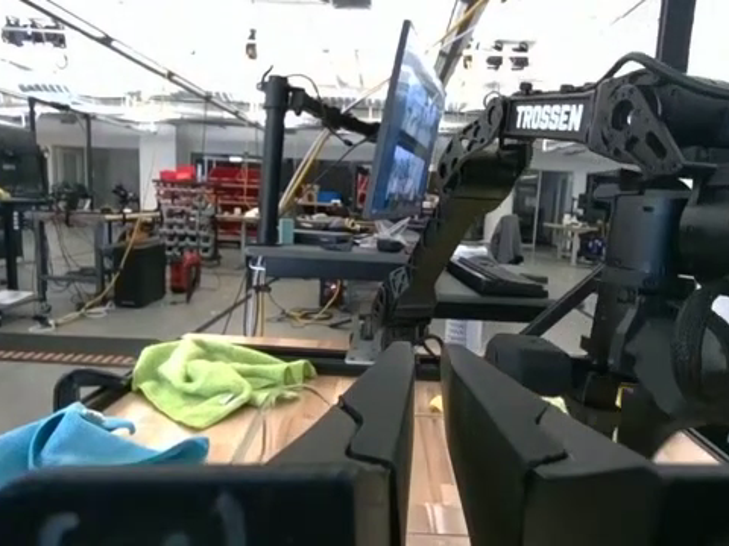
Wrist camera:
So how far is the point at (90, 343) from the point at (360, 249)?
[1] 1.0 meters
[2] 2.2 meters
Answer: [2]
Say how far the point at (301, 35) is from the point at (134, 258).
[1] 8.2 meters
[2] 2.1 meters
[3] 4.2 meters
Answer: [2]
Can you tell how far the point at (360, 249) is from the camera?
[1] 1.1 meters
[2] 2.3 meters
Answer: [1]
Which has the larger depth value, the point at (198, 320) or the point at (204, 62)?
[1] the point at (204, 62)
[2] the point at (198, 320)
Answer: [1]
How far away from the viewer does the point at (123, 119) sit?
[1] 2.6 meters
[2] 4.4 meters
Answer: [2]
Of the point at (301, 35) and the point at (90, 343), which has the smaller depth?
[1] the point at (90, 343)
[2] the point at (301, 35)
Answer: [1]
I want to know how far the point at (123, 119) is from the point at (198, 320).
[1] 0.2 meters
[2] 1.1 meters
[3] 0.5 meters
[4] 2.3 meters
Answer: [4]
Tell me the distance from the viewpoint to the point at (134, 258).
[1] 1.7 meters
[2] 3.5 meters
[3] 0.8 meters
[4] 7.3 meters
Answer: [2]
